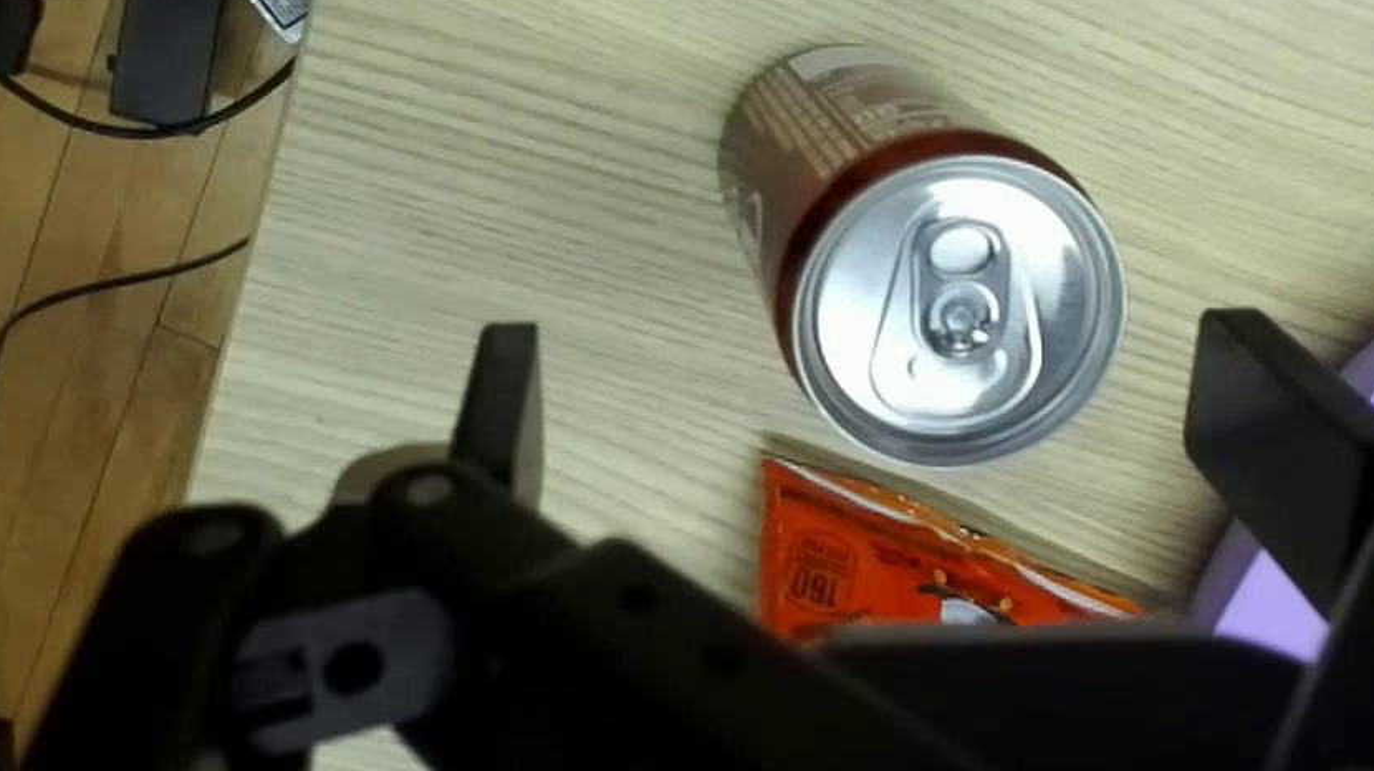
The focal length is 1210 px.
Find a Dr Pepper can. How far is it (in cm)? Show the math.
Pixel: (934, 255)
Endpoints: (769, 304), (1077, 187)
Span in the image = √((1077 - 769)² + (304 - 187)²) = 329 px
Real span ≈ 5.1 cm
Depth = focal length × real span / span in the image = 1210 × 5.1 / 329 = 18.8 cm
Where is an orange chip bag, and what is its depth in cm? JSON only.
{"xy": [868, 558], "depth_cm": 30.0}
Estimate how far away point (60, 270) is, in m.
1.066
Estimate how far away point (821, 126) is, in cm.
22.0
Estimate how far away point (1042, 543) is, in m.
0.328
